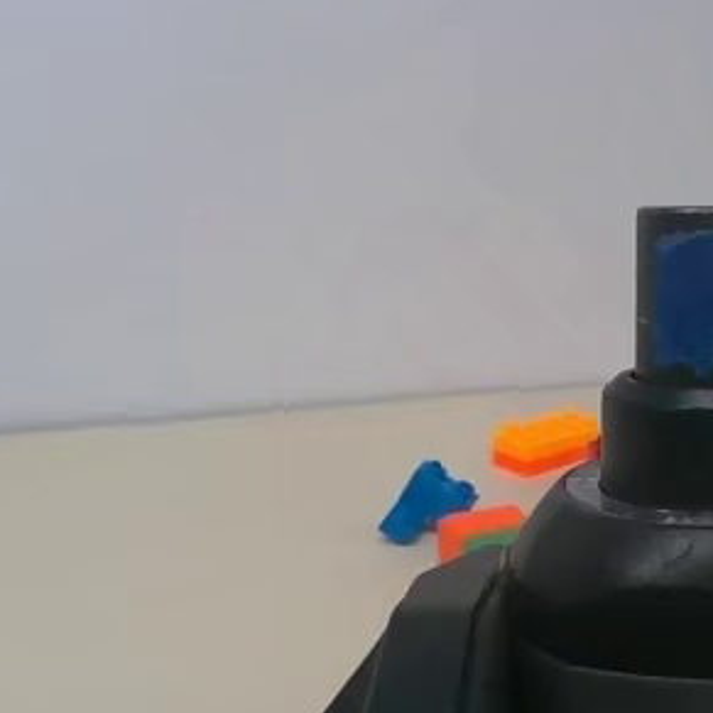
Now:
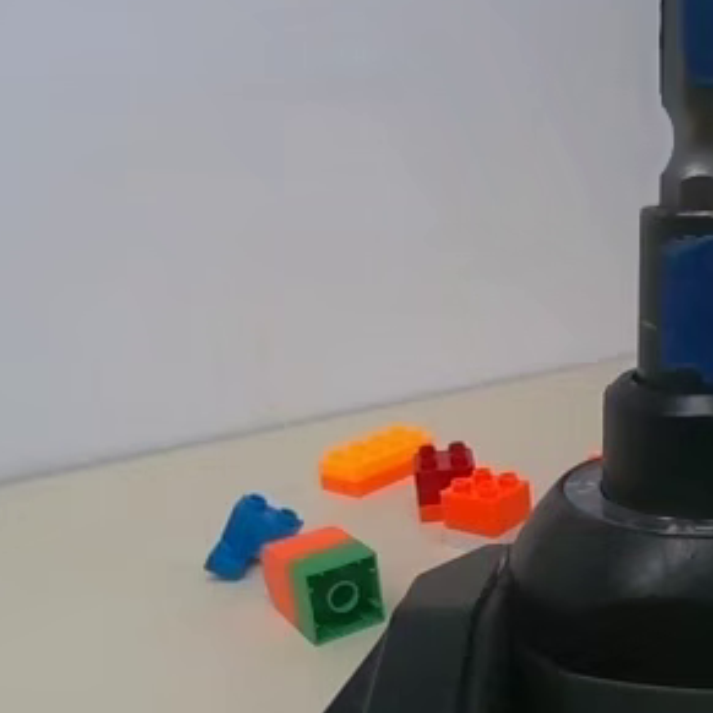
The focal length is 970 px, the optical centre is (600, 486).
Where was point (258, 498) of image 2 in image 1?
[438, 466]
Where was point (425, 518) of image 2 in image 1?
hidden
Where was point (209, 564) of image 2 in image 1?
[383, 526]
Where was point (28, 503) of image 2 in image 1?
[217, 442]
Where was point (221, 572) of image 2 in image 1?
[394, 535]
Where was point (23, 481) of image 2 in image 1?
[213, 420]
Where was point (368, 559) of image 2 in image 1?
hidden
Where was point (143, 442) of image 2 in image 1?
[326, 396]
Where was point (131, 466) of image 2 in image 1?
[312, 419]
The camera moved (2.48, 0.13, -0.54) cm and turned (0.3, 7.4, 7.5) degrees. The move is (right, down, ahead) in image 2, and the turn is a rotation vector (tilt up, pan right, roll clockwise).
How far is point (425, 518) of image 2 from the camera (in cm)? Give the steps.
Same point in image 1: hidden, so can't triangulate
Depth ≈ 49.7 cm
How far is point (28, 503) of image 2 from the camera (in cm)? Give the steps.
Same point in image 1: (217, 442)
Lens distortion: too large to triangulate
Depth ≈ 54.3 cm
